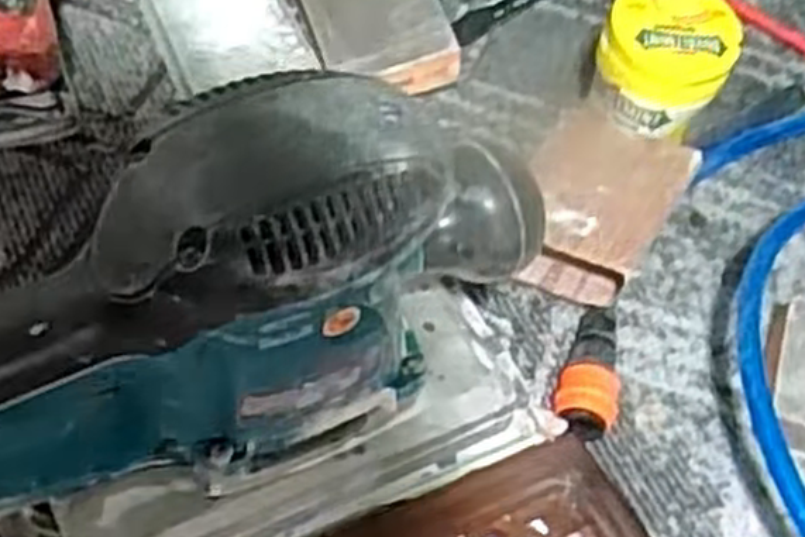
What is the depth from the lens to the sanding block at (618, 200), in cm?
55.3
